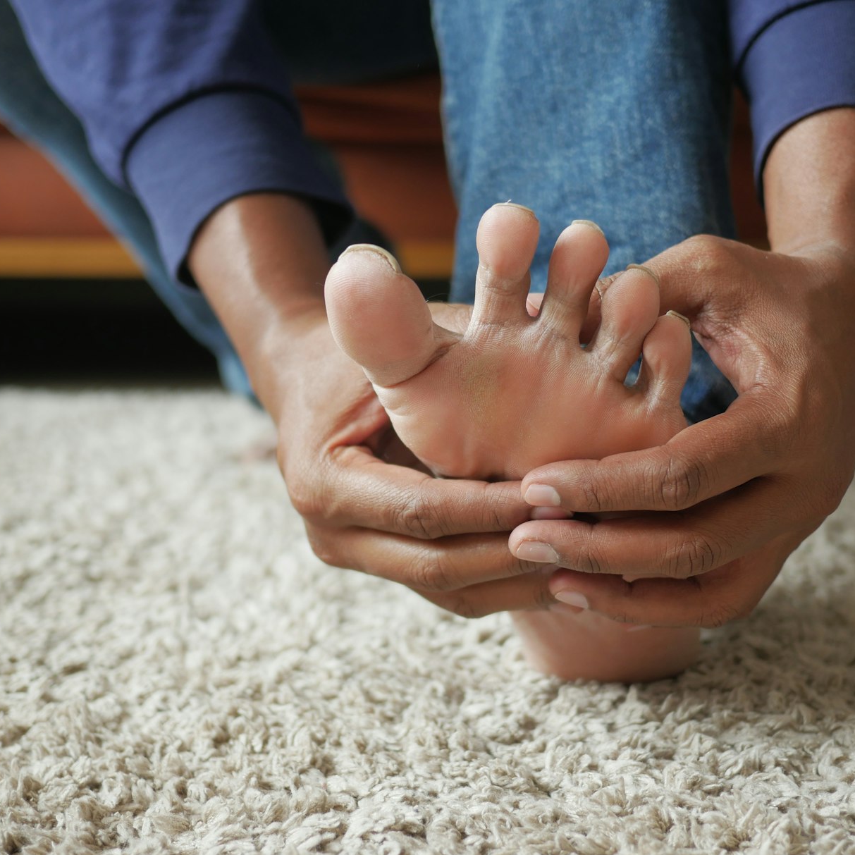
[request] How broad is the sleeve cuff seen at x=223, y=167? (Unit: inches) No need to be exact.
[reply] 4 inches.
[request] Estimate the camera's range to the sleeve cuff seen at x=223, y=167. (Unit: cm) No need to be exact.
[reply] 57 centimeters.
